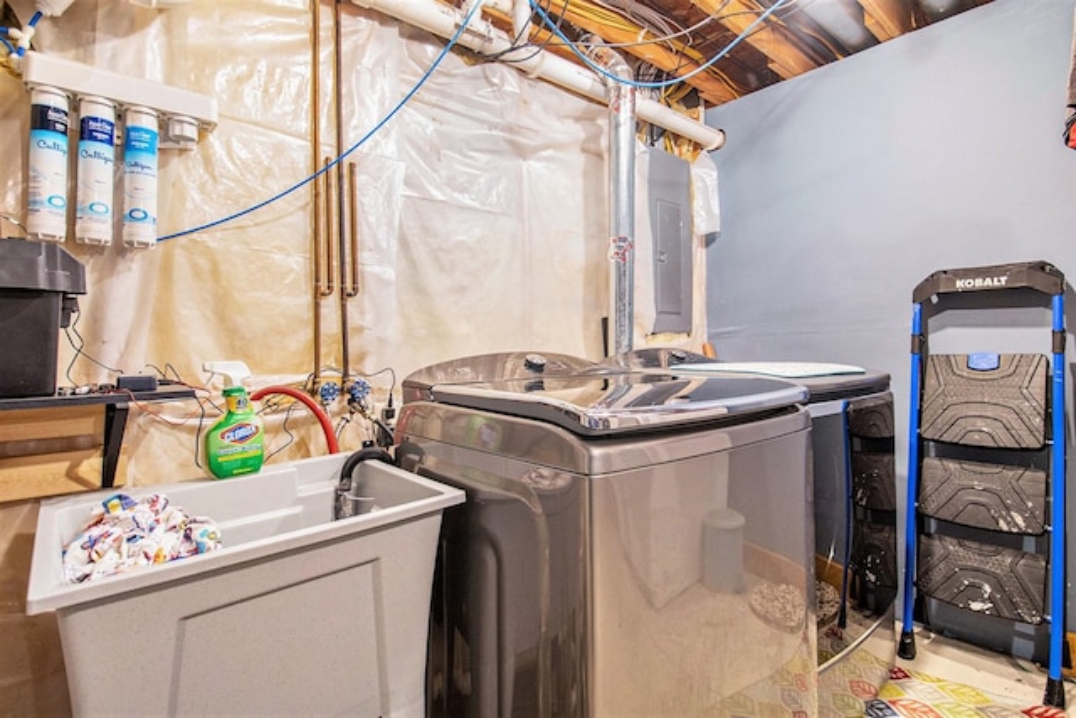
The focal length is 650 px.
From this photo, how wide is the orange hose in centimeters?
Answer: around 2cm
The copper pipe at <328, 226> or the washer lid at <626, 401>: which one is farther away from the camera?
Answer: the copper pipe
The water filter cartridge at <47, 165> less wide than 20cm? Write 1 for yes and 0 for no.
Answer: 1
